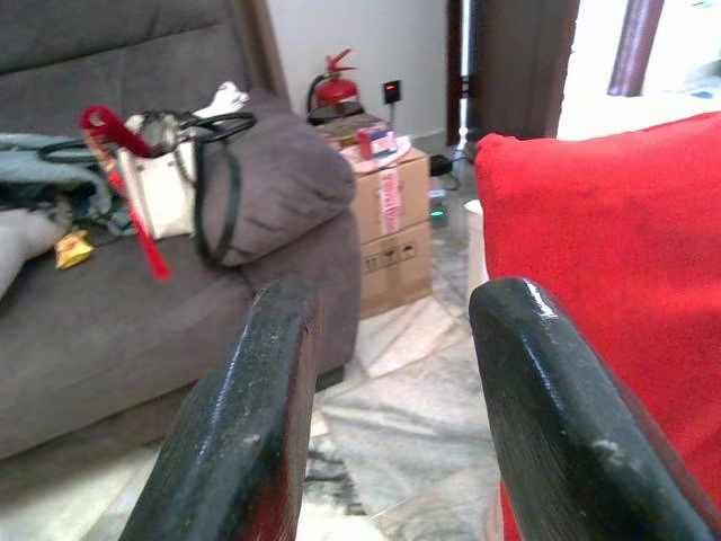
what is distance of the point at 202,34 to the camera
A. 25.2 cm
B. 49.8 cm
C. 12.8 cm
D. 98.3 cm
D.

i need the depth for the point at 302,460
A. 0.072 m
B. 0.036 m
A.

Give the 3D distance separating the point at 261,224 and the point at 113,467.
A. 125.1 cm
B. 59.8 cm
B.

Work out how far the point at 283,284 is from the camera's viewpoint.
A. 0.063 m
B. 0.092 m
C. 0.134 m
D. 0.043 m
B.

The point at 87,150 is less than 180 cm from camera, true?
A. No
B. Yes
B.

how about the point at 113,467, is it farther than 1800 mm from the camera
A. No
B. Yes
A.

